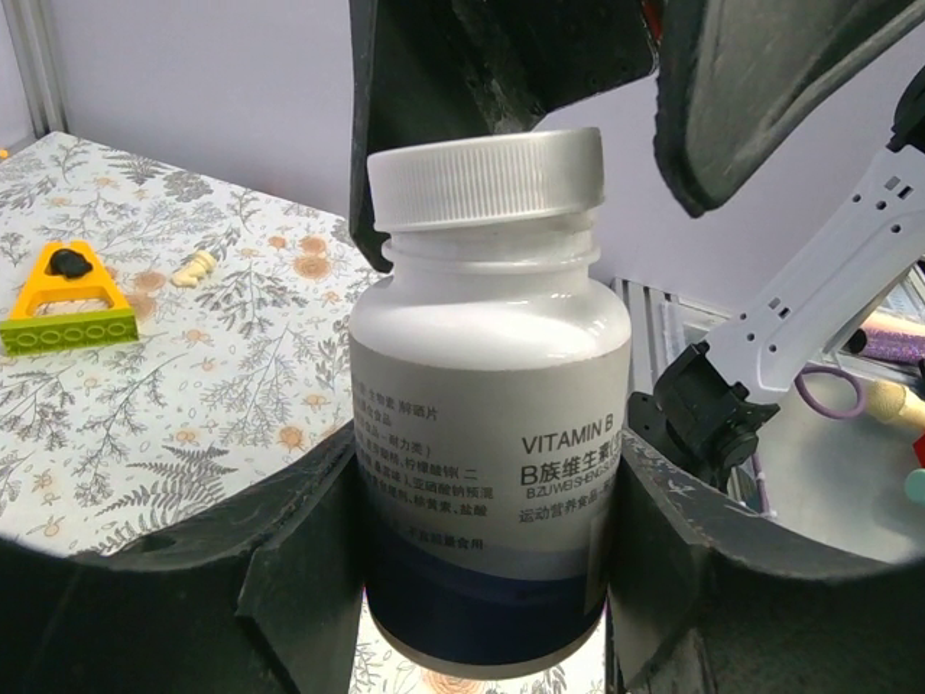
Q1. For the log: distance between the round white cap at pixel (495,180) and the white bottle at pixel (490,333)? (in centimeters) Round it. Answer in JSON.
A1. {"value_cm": 2}

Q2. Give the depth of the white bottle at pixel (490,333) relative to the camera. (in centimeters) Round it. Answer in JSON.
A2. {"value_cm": 9}

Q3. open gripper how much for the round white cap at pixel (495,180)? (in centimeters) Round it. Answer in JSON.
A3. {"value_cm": 1}

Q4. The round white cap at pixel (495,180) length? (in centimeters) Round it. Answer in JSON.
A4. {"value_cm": 4}

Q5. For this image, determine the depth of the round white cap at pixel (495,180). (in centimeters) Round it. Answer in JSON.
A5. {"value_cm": 9}

